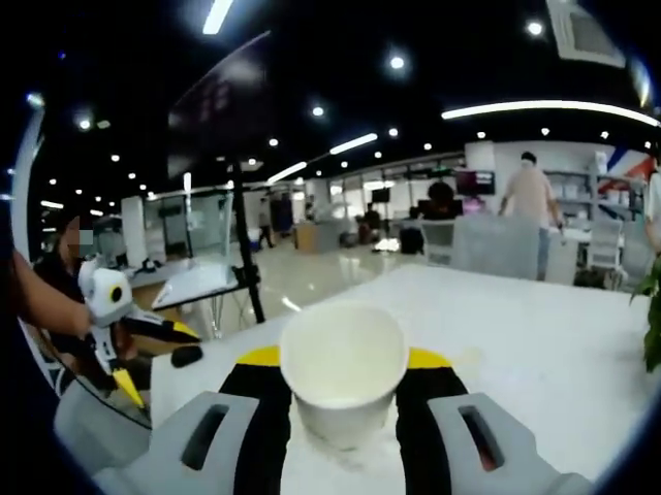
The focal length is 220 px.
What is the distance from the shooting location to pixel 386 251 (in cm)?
522.1

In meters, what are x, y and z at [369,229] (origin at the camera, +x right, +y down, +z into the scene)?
(0.763, -0.578, 5.901)

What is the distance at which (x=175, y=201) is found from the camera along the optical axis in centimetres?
500.4

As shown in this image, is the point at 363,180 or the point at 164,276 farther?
the point at 363,180

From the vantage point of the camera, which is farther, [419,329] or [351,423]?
[419,329]

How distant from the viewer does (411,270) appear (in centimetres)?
103.0

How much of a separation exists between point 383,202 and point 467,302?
4.19m

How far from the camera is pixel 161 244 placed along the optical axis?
4888 mm

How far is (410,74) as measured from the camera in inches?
80.03

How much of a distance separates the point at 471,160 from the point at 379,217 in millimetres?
2887

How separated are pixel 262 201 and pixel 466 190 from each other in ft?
17.64

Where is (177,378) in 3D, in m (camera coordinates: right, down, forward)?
(-0.373, 0.293, 0.325)

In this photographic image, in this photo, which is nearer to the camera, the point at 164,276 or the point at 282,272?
the point at 164,276

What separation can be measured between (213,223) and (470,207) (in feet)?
21.20

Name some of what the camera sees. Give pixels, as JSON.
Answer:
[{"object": "upright paper cup", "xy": [343, 371]}]

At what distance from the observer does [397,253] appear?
16.281ft

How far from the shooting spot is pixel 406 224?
4.48m

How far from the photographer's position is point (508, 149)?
10.854 feet
